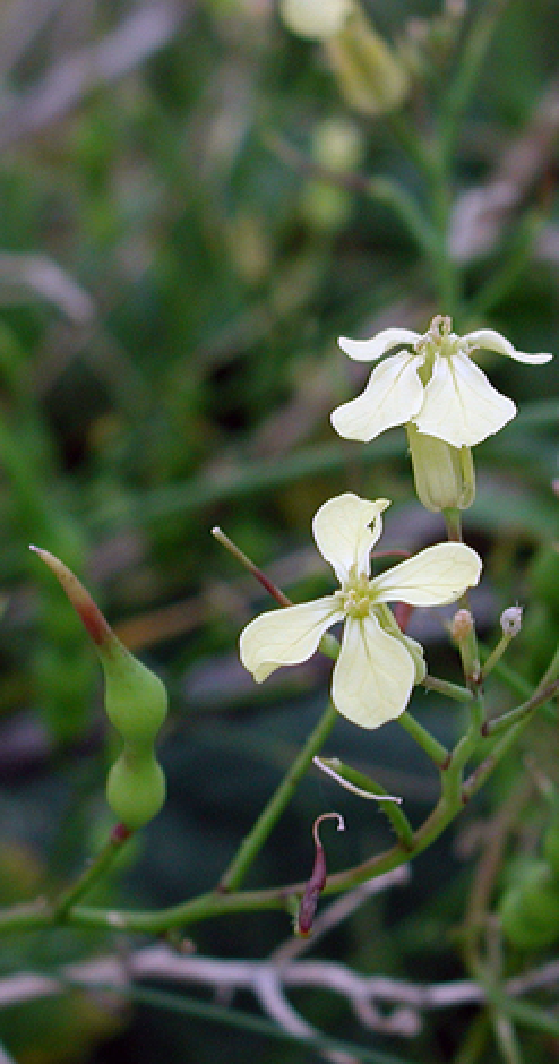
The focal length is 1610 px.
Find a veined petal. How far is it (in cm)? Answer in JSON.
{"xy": [372, 675], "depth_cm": 16.0}
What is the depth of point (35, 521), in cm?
28.1
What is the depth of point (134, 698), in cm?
17.6
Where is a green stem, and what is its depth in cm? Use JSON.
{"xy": [277, 804], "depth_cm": 18.8}
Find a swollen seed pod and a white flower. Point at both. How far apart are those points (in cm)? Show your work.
Swollen seed pod: at (123, 709), depth ≈ 17.6 cm
White flower: at (360, 612), depth ≈ 16.9 cm
Offset in the image plane ≈ 2.8 cm
Depth offset = 17.6 − 16.9 = 0.7 cm
Straight-line distance = √(offset in the image plane² + depth offset²) = √(2.8² + 0.7²) = 2.9 cm
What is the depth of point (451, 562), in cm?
16.3
